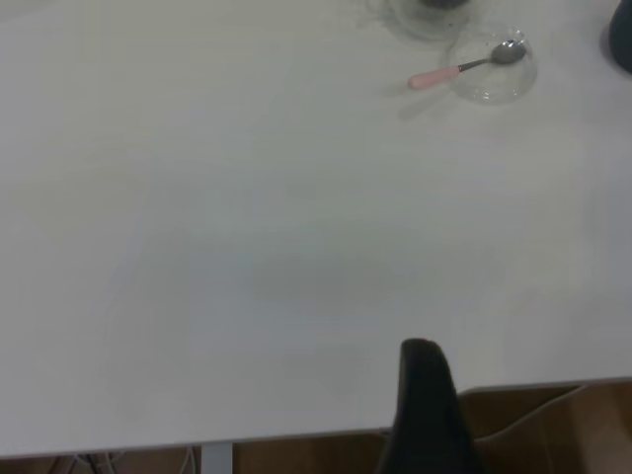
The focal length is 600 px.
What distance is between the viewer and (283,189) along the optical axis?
0.54m

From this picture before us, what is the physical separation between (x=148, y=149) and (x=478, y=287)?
317mm

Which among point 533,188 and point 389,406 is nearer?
point 389,406

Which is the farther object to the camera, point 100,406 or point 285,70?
point 285,70

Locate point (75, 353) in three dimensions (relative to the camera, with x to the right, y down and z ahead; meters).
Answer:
(-0.193, 0.085, 0.476)

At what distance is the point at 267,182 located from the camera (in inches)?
21.18

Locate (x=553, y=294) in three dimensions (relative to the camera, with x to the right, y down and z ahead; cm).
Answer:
(18.5, 4.1, 48.9)

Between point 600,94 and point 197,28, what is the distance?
398 mm

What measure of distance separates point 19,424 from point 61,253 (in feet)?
0.46

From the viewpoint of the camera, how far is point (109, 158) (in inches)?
21.72

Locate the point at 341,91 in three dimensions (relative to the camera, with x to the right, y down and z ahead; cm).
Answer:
(1.8, -14.7, 58.0)

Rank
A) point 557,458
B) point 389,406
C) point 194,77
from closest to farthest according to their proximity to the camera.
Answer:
point 389,406 < point 194,77 < point 557,458

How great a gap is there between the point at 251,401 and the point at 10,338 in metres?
0.20

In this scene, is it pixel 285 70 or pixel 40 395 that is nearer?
pixel 40 395

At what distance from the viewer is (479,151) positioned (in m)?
0.55

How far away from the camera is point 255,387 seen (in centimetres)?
46.2

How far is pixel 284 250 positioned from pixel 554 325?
22.4 cm

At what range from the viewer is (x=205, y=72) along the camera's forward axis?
1.946ft

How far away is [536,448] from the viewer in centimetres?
109.3

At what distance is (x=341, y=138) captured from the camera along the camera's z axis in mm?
557

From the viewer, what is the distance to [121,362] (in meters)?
0.47

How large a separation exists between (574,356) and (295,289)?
0.728ft

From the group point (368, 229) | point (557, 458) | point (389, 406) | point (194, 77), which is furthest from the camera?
point (557, 458)
